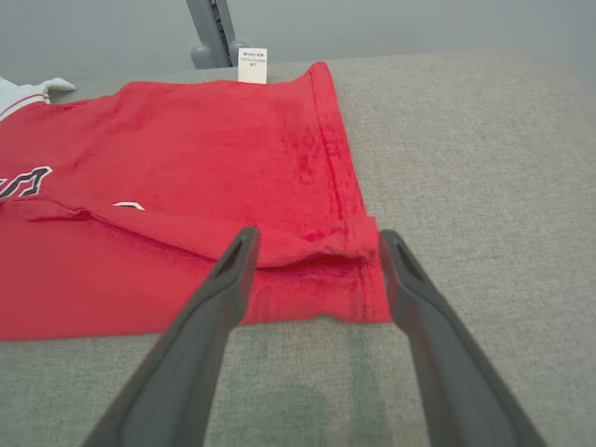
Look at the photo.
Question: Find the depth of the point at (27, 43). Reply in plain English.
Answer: Approximately 54.1 centimetres.

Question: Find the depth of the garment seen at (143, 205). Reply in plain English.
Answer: Approximately 20.7 centimetres.

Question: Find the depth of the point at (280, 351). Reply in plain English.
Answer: Approximately 15.7 centimetres.

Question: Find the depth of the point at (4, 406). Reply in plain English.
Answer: Approximately 15.6 centimetres.

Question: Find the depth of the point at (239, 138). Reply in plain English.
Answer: Approximately 23.5 centimetres.

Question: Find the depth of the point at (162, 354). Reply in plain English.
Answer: Approximately 6.4 centimetres.

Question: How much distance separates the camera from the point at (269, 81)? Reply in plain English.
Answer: 28.6 centimetres or so.

